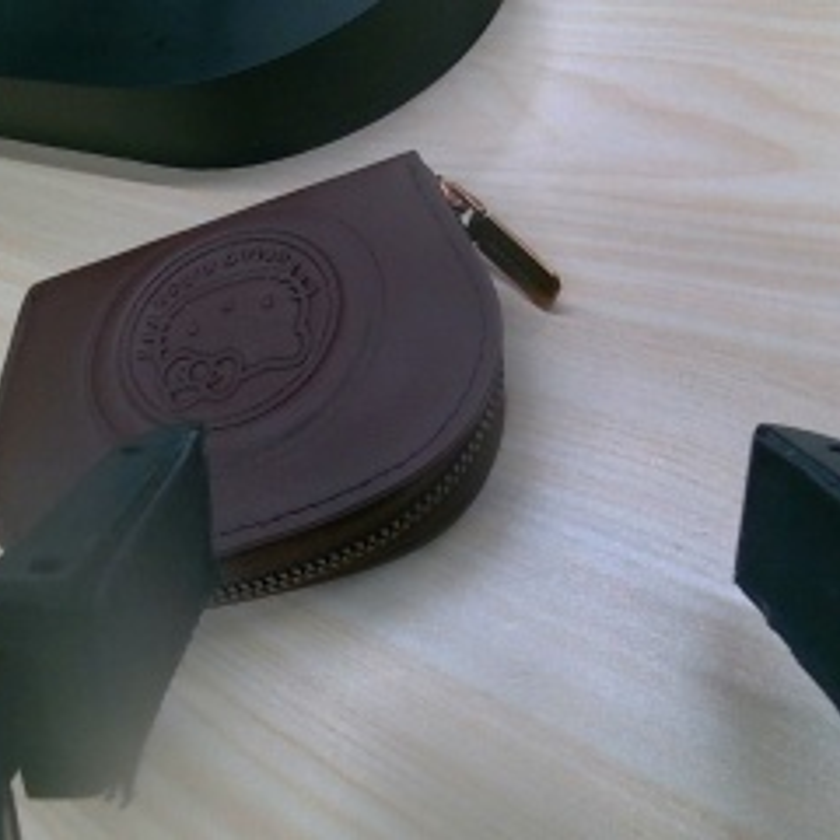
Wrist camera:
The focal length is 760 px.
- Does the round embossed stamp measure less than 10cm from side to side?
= Yes
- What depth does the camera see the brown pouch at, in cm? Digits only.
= 15.0
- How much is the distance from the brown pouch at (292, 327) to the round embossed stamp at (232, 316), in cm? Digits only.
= 1.4
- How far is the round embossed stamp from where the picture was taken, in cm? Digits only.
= 15.5
